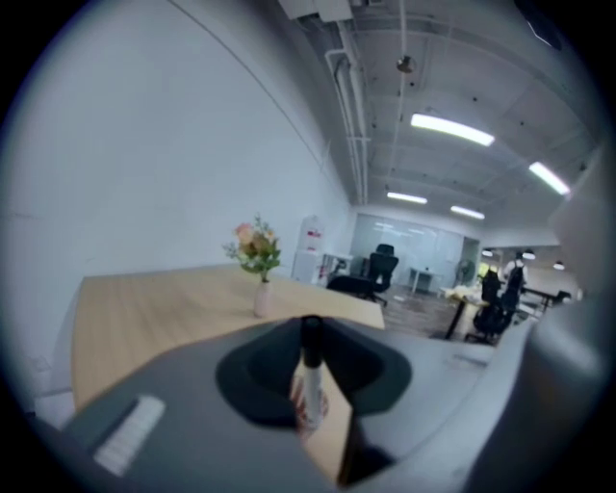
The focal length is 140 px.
true distance the point at (289, 292) to the black cap at (311, 352):
0.64 meters
the black cap at (311, 352) distance from viewpoint:
0.10 meters
estimated depth of the point at (273, 139):
1.06 meters
